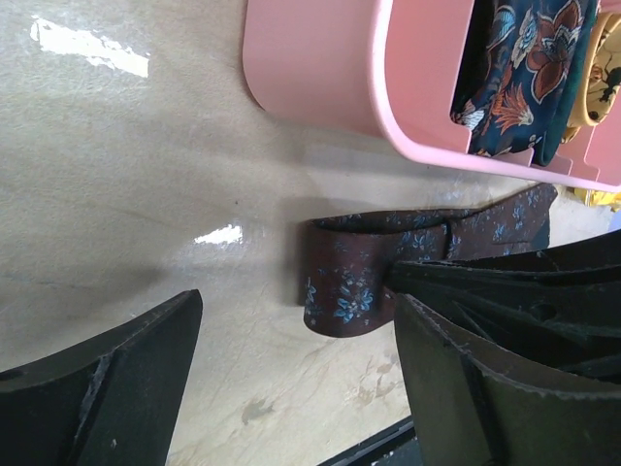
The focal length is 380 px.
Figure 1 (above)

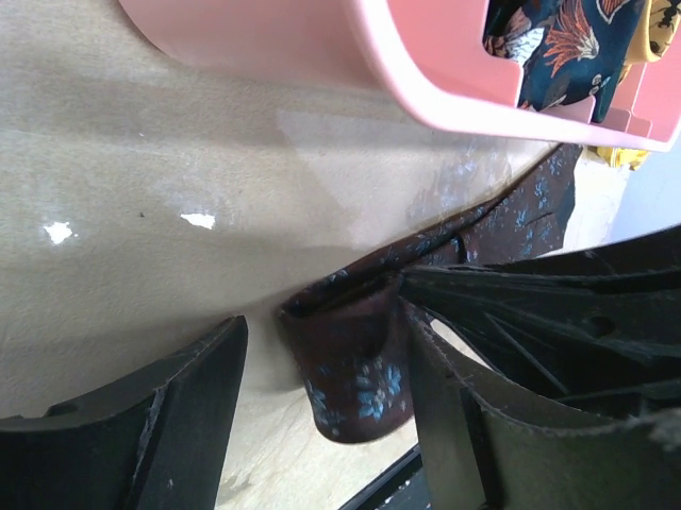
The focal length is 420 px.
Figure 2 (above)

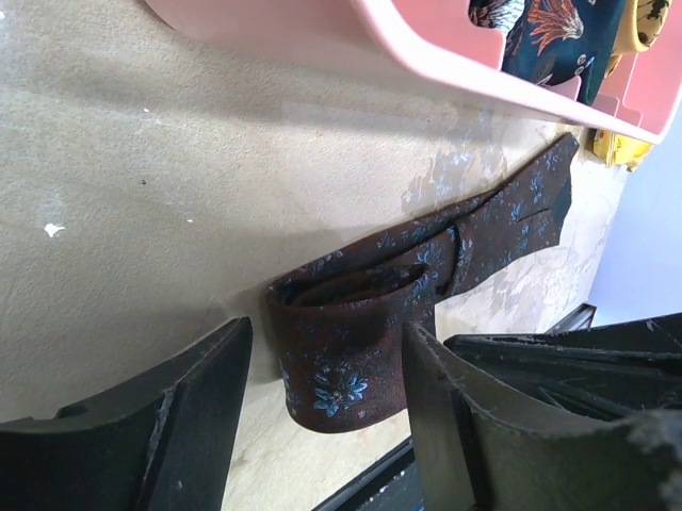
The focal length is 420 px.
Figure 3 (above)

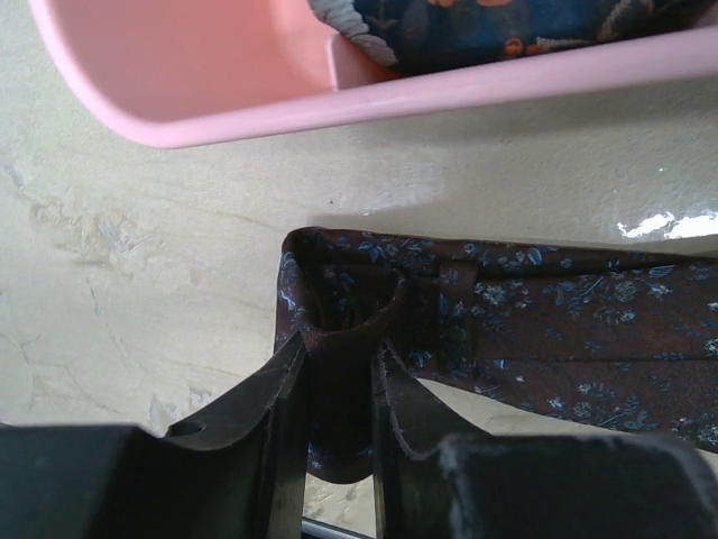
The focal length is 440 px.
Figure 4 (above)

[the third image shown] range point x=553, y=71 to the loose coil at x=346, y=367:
11.8 centimetres
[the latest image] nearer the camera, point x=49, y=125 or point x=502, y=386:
Point x=502, y=386
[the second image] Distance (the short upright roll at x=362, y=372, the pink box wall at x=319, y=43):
12.7 centimetres
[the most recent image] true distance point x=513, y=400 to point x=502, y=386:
0.7 centimetres
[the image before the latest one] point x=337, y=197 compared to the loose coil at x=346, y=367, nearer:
The loose coil at x=346, y=367
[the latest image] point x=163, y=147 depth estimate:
9.1 centimetres
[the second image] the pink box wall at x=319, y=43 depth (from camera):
5.1 centimetres
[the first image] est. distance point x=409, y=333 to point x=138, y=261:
10.8 centimetres
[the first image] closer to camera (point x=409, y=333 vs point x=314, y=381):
Point x=409, y=333
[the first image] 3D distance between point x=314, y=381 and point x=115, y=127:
18.8 centimetres
